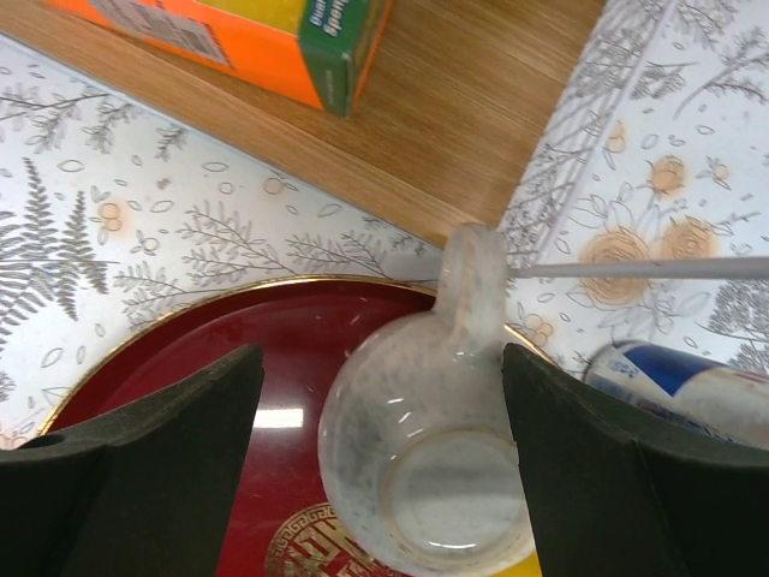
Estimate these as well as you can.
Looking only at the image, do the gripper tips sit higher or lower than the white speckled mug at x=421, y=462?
higher
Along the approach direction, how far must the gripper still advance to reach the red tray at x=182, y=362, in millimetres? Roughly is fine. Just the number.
38
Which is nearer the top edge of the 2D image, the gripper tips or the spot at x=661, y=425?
the gripper tips
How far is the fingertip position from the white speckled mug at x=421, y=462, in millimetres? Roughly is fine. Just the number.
35
